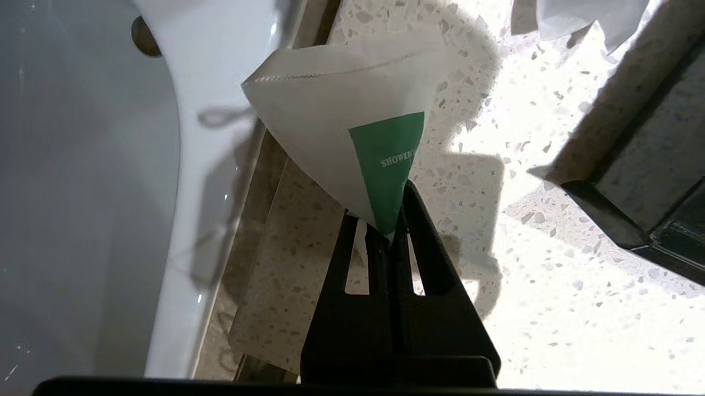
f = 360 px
Prompt: camera to the counter at (529, 308) distance pls
Tell me briefly.
Response: It's 159 mm away.

Prompt: Tell me the distance between the counter at (529, 308) and the spot at pixel (318, 256). Tell me briefly.
Response: About 97 mm, straight-line.

Prompt: What is the distance between the camera and the spot at pixel (318, 256)? Tell me briefly.
Response: Around 163 mm.

